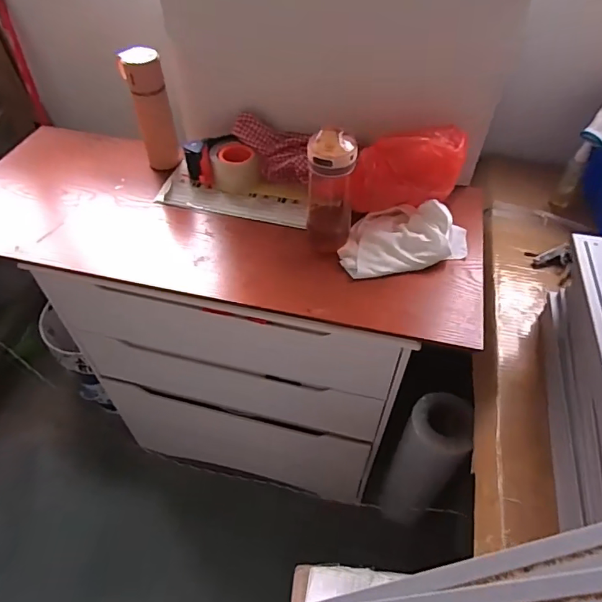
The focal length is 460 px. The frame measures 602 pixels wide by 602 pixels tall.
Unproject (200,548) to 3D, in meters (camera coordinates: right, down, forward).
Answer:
(-0.300, 0.741, 1.384)

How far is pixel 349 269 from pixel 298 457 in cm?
86.1

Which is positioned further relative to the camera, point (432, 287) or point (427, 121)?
point (427, 121)

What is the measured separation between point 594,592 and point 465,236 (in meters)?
0.62

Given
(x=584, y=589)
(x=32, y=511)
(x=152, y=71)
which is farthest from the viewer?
(x=32, y=511)

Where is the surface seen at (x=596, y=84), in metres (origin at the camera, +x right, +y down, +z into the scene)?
(0.664, -0.486, 1.038)

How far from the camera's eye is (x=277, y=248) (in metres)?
0.83

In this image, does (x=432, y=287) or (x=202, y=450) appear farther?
(x=202, y=450)

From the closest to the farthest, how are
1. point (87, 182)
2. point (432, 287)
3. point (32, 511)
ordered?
point (432, 287) → point (87, 182) → point (32, 511)

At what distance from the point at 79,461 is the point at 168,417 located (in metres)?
0.27

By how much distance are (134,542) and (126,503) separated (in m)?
0.11

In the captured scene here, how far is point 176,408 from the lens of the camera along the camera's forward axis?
1.42 m

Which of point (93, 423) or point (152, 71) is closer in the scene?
point (152, 71)

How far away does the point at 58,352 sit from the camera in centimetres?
131.0

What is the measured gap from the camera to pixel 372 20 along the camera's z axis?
33.72 inches

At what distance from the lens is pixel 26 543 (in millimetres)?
1259

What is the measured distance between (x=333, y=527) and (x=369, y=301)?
90.9 centimetres

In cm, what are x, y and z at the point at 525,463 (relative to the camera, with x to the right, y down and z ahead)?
(29.9, 21.6, 61.5)

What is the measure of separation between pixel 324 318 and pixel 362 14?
0.58 meters

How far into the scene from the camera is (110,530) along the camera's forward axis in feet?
4.39

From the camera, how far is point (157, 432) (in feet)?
4.68

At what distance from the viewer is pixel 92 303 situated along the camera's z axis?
0.89 meters

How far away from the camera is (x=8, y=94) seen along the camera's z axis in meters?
1.20
